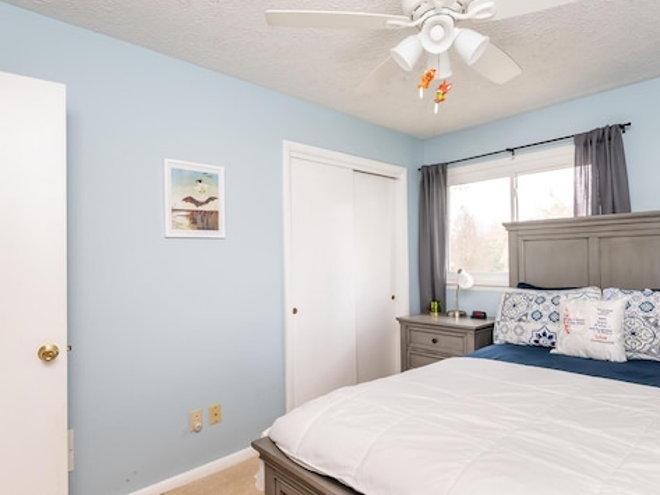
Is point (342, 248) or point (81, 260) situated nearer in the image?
point (81, 260)

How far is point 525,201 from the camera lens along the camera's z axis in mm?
3241

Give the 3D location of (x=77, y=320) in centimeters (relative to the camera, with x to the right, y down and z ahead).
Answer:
(-125, 36, 207)

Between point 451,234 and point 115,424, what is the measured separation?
300 cm

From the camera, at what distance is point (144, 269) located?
2.28m

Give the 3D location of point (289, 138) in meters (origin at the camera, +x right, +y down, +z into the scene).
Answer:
(-0.29, -0.80, 2.94)

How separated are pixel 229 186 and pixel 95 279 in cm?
93

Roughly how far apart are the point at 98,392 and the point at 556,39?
3071 millimetres

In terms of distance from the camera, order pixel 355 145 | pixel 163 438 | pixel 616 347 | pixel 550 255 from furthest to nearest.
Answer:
pixel 355 145 → pixel 550 255 → pixel 163 438 → pixel 616 347

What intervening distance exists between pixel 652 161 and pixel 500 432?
2.45 m

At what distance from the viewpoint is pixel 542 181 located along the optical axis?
314cm

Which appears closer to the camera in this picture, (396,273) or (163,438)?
(163,438)

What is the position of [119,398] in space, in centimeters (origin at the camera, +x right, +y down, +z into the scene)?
(-110, 79, 218)

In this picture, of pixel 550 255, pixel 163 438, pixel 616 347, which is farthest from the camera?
pixel 550 255

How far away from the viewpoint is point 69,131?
207cm

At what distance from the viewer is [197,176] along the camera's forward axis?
247cm

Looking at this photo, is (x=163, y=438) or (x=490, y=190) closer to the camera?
(x=163, y=438)

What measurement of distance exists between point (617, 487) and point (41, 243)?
2.17 meters

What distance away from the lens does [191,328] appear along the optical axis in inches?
96.0

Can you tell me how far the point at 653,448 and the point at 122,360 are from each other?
2.31 meters

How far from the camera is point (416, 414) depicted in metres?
1.33

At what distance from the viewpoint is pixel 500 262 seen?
3396 mm

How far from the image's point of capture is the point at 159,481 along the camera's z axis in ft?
7.49
